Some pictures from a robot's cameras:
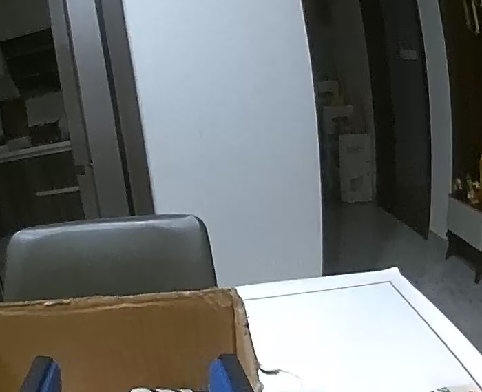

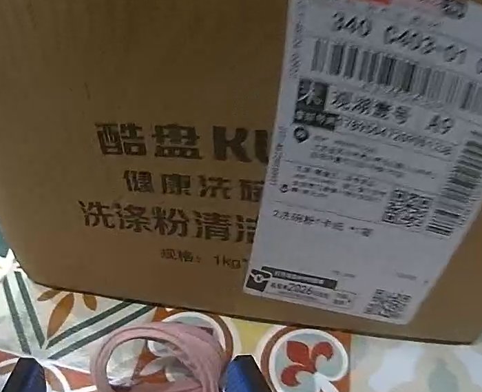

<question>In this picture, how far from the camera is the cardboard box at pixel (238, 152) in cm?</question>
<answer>13 cm</answer>
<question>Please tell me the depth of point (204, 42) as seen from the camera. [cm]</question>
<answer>11 cm</answer>
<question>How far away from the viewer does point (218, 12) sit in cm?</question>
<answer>10 cm</answer>
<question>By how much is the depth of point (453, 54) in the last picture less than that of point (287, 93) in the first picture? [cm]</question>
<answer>130 cm</answer>
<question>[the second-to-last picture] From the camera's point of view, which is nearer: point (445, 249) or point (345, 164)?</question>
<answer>point (445, 249)</answer>
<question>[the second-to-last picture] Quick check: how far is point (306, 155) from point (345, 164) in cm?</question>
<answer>212 cm</answer>
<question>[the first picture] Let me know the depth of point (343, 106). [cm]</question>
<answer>355 cm</answer>
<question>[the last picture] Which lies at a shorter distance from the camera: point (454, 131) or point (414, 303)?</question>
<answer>point (454, 131)</answer>
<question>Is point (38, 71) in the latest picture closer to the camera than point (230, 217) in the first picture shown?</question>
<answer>yes</answer>
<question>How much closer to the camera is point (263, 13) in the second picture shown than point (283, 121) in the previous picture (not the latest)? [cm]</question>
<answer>132 cm</answer>
